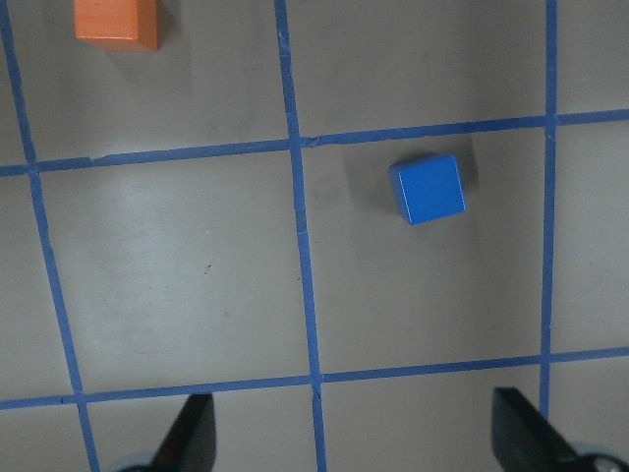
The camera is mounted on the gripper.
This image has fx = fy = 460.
Q1. How far should the hand move laterally to line up with the blue block (inches)? Don't use digits.
A1. Right: three inches.

Q2. how far do I still have to push forward to be even with the blue block
Report lengths in inches. Don't use digits.
A2. Nine inches.

Q3. vertical distance from gripper axis to the blue block (gripper frame) (inches)? Don't use digits.
A3. Up: three inches.

